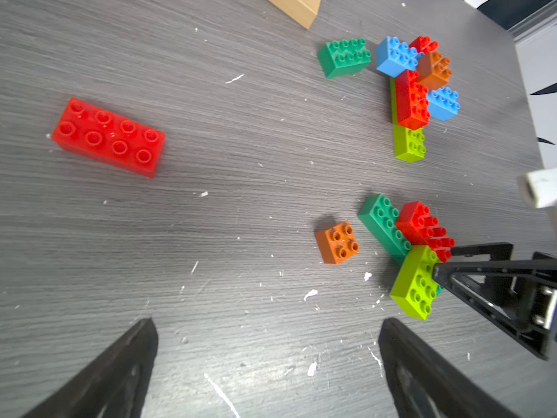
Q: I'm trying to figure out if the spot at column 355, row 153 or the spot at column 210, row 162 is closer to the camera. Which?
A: spot at column 210, row 162
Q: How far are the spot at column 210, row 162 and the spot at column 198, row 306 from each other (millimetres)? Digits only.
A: 114
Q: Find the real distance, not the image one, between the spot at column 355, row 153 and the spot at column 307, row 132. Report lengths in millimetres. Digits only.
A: 69
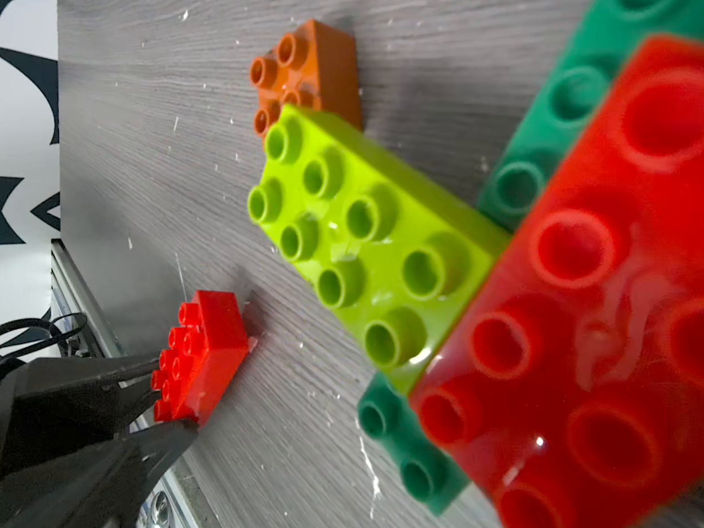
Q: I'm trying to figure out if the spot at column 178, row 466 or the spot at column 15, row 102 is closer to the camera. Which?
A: spot at column 178, row 466
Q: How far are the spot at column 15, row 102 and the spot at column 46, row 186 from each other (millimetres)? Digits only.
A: 126
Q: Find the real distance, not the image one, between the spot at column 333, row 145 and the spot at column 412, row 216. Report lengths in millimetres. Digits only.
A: 27
